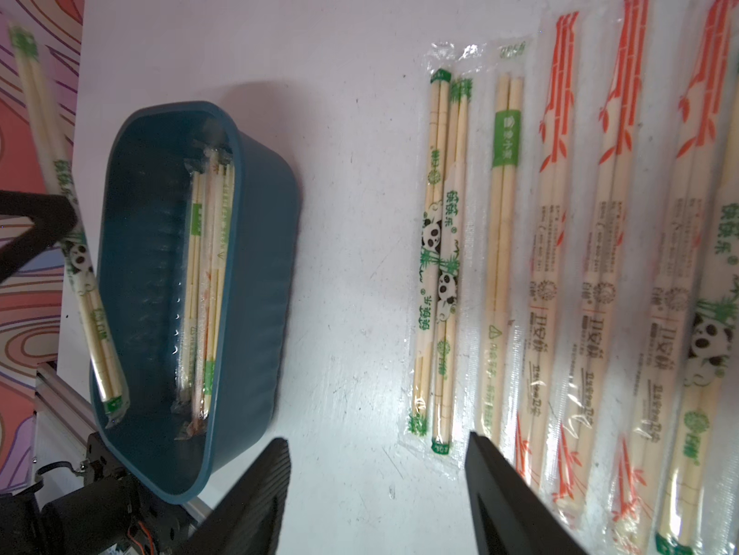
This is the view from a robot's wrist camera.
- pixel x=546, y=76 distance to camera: 0.158 metres
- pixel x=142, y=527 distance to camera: 0.321 metres
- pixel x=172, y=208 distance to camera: 0.300 metres
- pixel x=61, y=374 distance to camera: 0.473 metres
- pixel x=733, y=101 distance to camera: 0.121 metres
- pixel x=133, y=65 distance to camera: 0.381 metres
